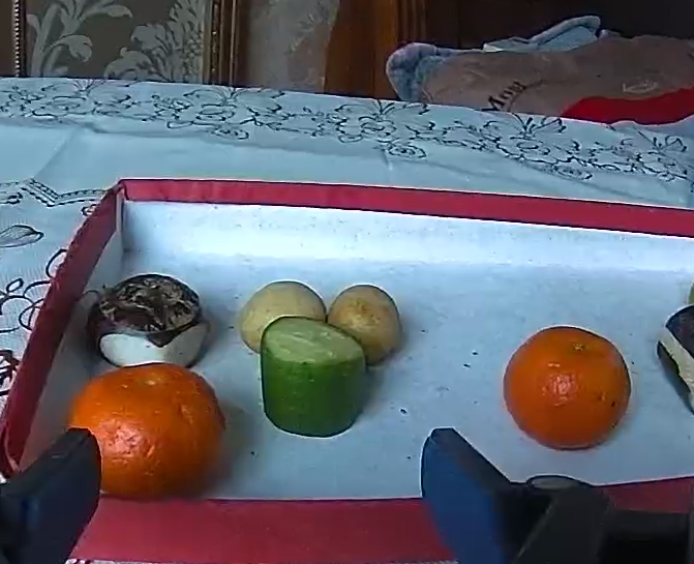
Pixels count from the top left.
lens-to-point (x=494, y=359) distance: 30.4 cm
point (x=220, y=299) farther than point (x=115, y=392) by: 11.6 cm
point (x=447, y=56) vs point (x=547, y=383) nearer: point (x=547, y=383)
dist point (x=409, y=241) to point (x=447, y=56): 92.7 cm
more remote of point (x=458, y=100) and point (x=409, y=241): point (x=458, y=100)
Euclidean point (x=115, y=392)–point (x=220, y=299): 11.9 cm
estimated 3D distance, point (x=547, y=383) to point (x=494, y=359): 5.8 cm
